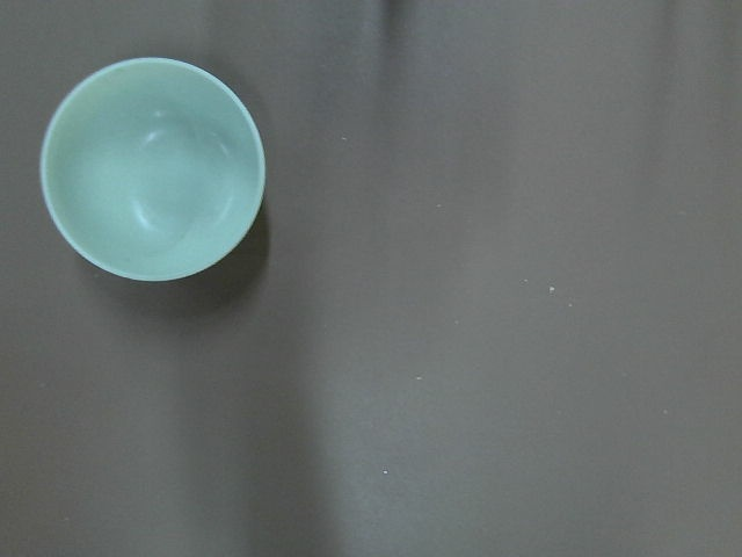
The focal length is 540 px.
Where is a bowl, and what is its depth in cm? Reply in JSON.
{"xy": [153, 159], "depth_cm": 37.5}
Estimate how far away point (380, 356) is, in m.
0.386
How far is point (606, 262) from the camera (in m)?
0.388
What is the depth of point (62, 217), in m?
0.327
